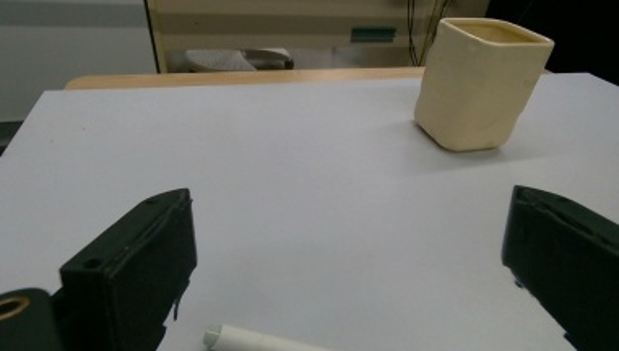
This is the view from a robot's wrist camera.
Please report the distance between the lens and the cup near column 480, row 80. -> 30.0 centimetres
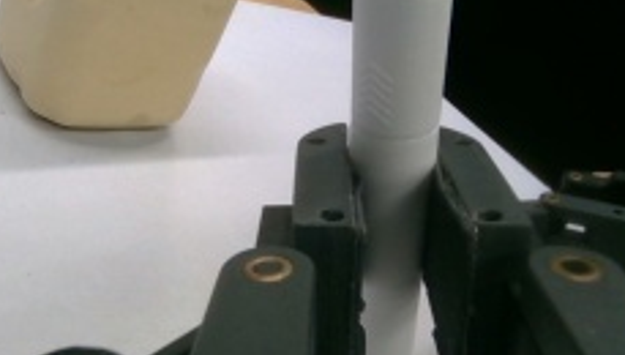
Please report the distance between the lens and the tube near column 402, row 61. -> 8.3 centimetres
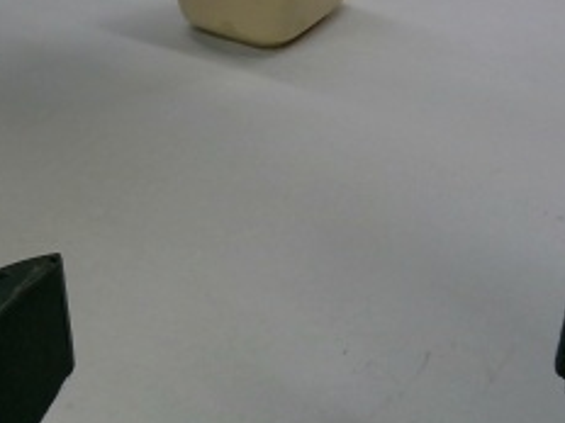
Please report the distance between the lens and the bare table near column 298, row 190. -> 21.2 centimetres
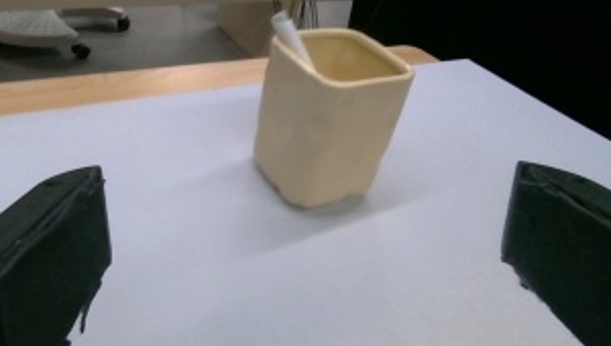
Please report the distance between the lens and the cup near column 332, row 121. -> 27.9 centimetres
